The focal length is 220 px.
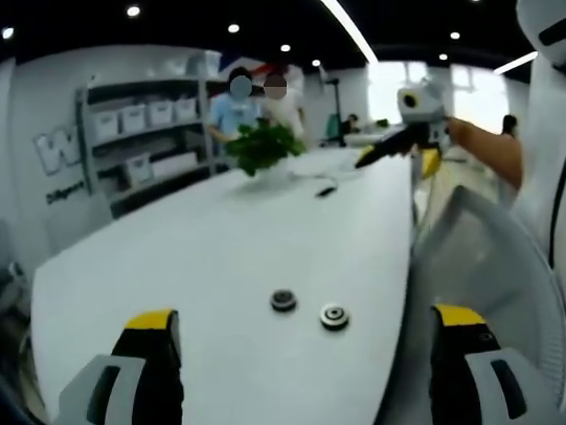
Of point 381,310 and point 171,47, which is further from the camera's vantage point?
point 171,47

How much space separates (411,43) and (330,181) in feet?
14.225

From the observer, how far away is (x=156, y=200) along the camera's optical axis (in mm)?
2571

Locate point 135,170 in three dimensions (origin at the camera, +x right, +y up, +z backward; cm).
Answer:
(-156.3, 43.0, -194.6)

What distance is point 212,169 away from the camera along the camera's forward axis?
2.628 meters

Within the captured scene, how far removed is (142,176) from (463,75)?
626.4 centimetres

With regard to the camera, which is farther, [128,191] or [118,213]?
[118,213]

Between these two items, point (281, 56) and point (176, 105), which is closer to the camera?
point (176, 105)

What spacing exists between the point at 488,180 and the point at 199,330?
455.4 centimetres

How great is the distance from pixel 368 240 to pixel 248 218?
0.389 meters

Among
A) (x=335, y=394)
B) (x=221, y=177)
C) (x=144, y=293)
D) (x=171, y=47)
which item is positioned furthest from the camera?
(x=171, y=47)

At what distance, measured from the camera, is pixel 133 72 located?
1.970 m

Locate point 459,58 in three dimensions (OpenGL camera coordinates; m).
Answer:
(3.945, 3.551, -2.912)

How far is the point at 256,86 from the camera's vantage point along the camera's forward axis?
317.7 centimetres

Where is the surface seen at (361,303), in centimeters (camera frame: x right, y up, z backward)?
(12.8, -15.2, -33.3)

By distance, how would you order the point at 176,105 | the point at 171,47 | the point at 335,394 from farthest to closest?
the point at 171,47 → the point at 176,105 → the point at 335,394

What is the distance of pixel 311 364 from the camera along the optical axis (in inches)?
9.63

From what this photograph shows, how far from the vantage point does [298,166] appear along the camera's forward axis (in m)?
1.370

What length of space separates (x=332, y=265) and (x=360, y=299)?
11.3 cm

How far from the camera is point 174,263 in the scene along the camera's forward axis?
516mm

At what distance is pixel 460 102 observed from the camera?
335.4 centimetres

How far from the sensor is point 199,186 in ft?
4.067

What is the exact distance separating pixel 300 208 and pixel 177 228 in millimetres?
436
